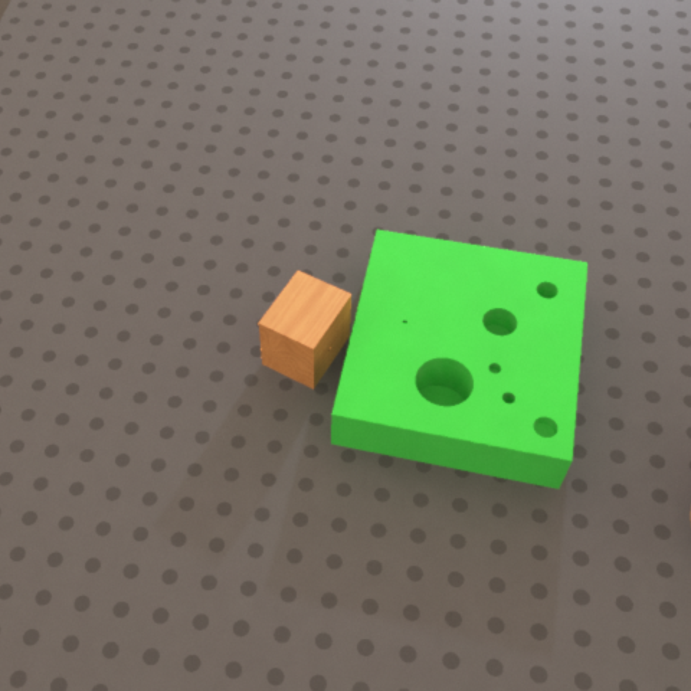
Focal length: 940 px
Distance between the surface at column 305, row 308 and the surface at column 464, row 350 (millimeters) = 133
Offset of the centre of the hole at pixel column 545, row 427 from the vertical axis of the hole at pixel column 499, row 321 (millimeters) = 102
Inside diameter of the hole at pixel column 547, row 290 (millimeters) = 18
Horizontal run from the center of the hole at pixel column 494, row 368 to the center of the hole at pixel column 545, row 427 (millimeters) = 63
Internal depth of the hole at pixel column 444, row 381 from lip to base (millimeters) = 43
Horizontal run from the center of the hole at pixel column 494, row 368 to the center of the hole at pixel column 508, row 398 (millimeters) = 29
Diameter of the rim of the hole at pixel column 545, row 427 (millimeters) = 18
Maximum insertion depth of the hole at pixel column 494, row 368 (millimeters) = 9
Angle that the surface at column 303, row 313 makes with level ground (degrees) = 0
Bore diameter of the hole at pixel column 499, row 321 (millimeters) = 28
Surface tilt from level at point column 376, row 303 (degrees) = 0
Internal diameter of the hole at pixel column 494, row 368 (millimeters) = 10
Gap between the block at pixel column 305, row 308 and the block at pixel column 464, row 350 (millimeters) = 6
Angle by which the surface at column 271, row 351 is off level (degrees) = 90
